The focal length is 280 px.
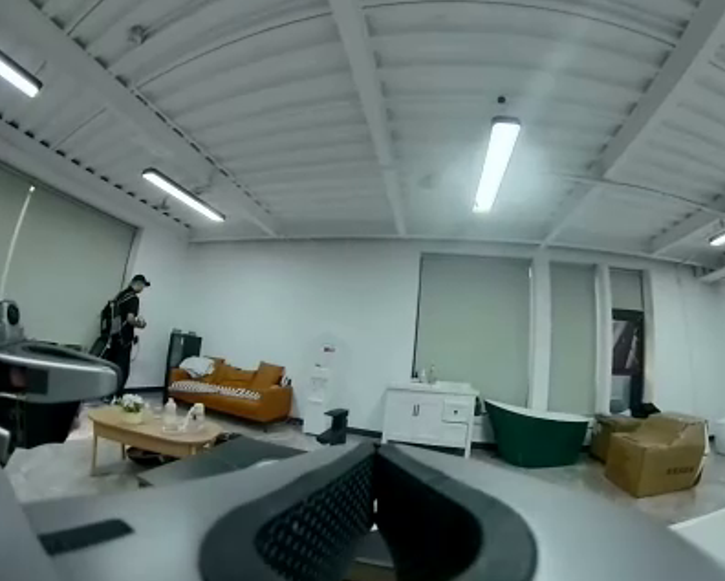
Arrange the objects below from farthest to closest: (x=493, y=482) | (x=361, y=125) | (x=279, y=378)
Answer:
1. (x=279, y=378)
2. (x=361, y=125)
3. (x=493, y=482)

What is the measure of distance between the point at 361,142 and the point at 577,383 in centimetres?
386.5

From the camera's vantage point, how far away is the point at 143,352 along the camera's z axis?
3.783m

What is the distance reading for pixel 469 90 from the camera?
1623 mm

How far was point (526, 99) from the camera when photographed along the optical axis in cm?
156.1

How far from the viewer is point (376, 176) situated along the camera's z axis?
280.5cm

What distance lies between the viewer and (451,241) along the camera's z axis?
12.226ft

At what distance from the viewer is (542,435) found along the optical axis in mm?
2291

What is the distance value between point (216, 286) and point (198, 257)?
78.3cm

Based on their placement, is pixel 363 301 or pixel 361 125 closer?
pixel 361 125

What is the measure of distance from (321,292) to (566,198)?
3.310 meters

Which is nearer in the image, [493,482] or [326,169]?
[493,482]

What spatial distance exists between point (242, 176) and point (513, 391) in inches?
167.11

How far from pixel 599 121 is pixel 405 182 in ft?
6.093

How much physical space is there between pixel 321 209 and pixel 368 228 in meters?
0.692

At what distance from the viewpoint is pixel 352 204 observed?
3.429 metres

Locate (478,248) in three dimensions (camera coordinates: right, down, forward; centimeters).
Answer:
(159.4, -59.9, 361.6)

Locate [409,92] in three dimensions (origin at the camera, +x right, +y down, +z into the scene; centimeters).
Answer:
(31.2, -141.1, 174.2)

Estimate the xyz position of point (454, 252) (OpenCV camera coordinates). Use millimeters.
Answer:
(1269, -544, 3687)

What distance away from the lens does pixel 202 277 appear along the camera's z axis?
4.547 metres

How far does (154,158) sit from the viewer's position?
2.640 meters

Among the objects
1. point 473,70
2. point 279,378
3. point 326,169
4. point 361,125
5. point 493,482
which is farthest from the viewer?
point 279,378

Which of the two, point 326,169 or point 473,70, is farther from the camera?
point 326,169
